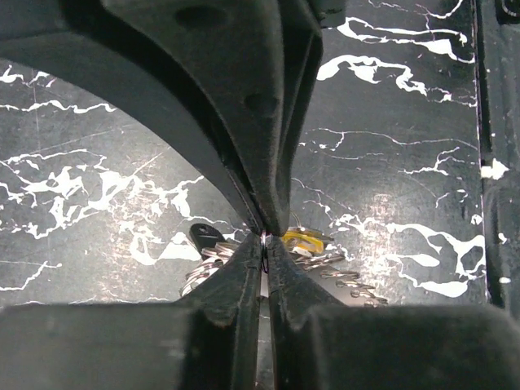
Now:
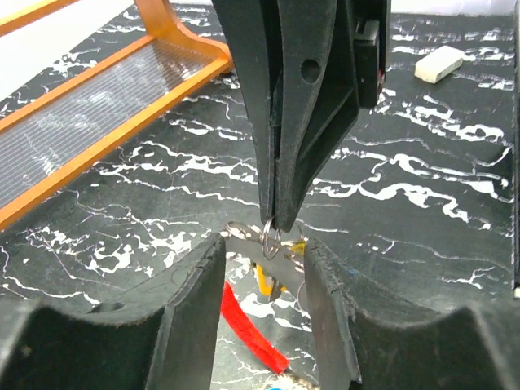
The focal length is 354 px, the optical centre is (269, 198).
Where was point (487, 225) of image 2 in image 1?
[448, 95]
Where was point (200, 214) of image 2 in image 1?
[86, 138]
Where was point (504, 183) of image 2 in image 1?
[463, 38]
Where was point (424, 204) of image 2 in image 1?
[373, 79]
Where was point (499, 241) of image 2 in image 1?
[462, 113]
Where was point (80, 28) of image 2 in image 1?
out of view
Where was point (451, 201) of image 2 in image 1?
[405, 71]
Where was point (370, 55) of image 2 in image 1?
moved
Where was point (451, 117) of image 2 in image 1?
out of view
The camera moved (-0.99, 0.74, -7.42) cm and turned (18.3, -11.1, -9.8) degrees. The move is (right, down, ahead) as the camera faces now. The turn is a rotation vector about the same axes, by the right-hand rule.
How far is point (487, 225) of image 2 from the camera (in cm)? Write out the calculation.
Match in image 1: (448, 95)
Lens distortion: small
With the camera's turn undone = (448, 95) rotated by (-18.3, 11.1, 9.8) degrees = (545, 246)
Disparity in x = 545 − 487 = 58 px
Pixels from centre = 545 − 269 = 276 px
Depth = (focal length × move right − pixels from centre × move ahead) / disparity = (354 × (-0.99) − 276 × (-7.42)) / 58 = (-350.46 − (-2047.92)) / 58 = 1697.46 / 58 = 29.3 cm
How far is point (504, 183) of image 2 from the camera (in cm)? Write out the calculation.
Match in image 1: (463, 38)
Lens distortion: small
With the camera's turn undone = (463, 38) rotated by (-18.3, 11.1, 9.8) degrees = (561, 190)
Disparity in x = 561 − 504 = 57 px
Pixels from centre = 561 − 269 = 292 px
Depth = (focal length × move right − pixels from centre × move ahead) / disparity = (354 × (-0.99) − 292 × (-7.42)) / 57 = (-350.46 − (-2166.64)) / 57 = 1816.18 / 57 = 31.9 cm
